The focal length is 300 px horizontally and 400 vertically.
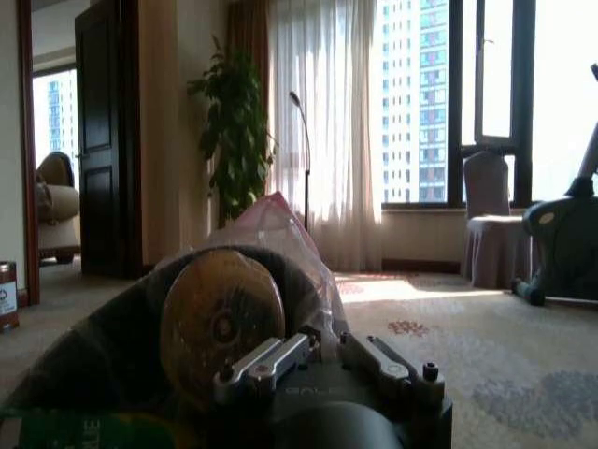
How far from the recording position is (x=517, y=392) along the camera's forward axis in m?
1.024

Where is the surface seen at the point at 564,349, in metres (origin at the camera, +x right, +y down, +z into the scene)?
(1.169, 0.393, 1.333)

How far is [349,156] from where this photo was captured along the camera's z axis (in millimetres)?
3190

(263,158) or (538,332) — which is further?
(263,158)

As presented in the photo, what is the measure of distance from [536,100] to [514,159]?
43.8cm

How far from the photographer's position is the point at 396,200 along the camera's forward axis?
3262mm

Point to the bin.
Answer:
[103, 347]

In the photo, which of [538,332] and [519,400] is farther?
[538,332]

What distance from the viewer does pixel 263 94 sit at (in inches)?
137.32

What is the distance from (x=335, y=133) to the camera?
327.2 cm

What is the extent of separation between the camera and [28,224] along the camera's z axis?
194.3 centimetres

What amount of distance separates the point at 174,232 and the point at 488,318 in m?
2.546

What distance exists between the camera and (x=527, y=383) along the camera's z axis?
1.074 m

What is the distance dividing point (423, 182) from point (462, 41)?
3.659ft

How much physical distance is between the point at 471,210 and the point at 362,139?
3.789ft

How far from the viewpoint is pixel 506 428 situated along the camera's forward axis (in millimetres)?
852

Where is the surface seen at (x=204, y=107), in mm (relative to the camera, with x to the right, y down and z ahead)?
(-999, -956, 3131)

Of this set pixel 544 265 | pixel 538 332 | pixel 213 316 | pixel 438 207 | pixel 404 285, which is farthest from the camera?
pixel 438 207
